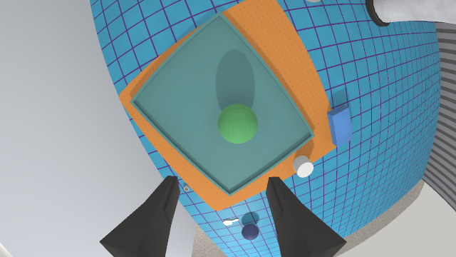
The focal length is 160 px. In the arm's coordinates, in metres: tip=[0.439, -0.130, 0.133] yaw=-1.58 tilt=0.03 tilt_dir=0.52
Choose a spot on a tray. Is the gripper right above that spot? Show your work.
Tray: pixel (211, 86)
Going straight down, the gripper lands at: (224, 123)
Gap right in the image ~ -0.023 m
Gap up in the image ~ 0.050 m
Image right, in the arm's axes = (cos(yaw), sin(yaw)) = (cos(-1.58), sin(-1.58)) = (-0.009, -1.000)
Image up, in the arm's axes = (-sin(yaw), cos(yaw)) = (1.000, -0.009)
Move = gap right * image right + gap up * image up = -0.023 * (-0.009, -1.000) + 0.050 * (1.000, -0.009) = (0.050, 0.023) m
Target = tip + move = (0.439, -0.130) + (0.050, 0.023) = (0.489, -0.107) m
Length of the move = sqrt(0.050**2 + 0.023**2) = 0.055 m
Lined up (within 0.02 m)? 0.055 >= 0.02, so no
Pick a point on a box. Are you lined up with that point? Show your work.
Box: pixel (340, 125)
Going straight down, the gripper lands at: (224, 123)
Gap right in the image ~ 0.241 m
Gap up in the image ~ -0.010 m
Image right, in the arm's axes = (cos(yaw), sin(yaw)) = (cos(-1.58), sin(-1.58)) = (-0.009, -1.000)
Image up, in the arm's axes = (-sin(yaw), cos(yaw)) = (1.000, -0.009)
Move = gap right * image right + gap up * image up = 0.241 * (-0.009, -1.000) + (-0.010) * (1.000, -0.009) = (-0.012, -0.241) m
Target = tip + move = (0.439, -0.130) + (-0.012, -0.241) = (0.427, -0.371) m
Length of the move = sqrt((-0.012)**2 + (-0.241)**2) = 0.241 m
Lined up (within 0.02 m)? 0.241 >= 0.02, so no
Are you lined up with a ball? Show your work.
Ball: pixel (237, 123)
Going straight down, the gripper lands at: (224, 123)
Gap right in the image ~ 0.019 m
Gap up in the image ~ 0.003 m
Image right, in the arm's axes = (cos(yaw), sin(yaw)) = (cos(-1.58), sin(-1.58)) = (-0.009, -1.000)
Image up, in the arm's axes = (-sin(yaw), cos(yaw)) = (1.000, -0.009)
Move = gap right * image right + gap up * image up = 0.019 * (-0.009, -1.000) + 0.003 * (1.000, -0.009) = (0.003, -0.019) m
Target = tip + move = (0.439, -0.130) + (0.003, -0.019) = (0.442, -0.149) m
Length of the move = sqrt(0.003**2 + (-0.019)**2) = 0.019 m
Lined up (within 0.02 m)? 0.019 < 0.02, so yes
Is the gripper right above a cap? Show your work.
Cap: pixel (303, 166)
Going straight down, the gripper lands at: (224, 123)
Gap right in the image ~ 0.166 m
Gap up in the image ~ -0.102 m
Image right, in the arm's axes = (cos(yaw), sin(yaw)) = (cos(-1.58), sin(-1.58)) = (-0.009, -1.000)
Image up, in the arm's axes = (-sin(yaw), cos(yaw)) = (1.000, -0.009)
Move = gap right * image right + gap up * image up = 0.166 * (-0.009, -1.000) + (-0.102) * (1.000, -0.009) = (-0.103, -0.165) m
Target = tip + move = (0.439, -0.130) + (-0.103, -0.165) = (0.336, -0.295) m
Length of the move = sqrt((-0.103)**2 + (-0.165)**2) = 0.195 m
Lined up (within 0.02 m)? 0.195 >= 0.02, so no
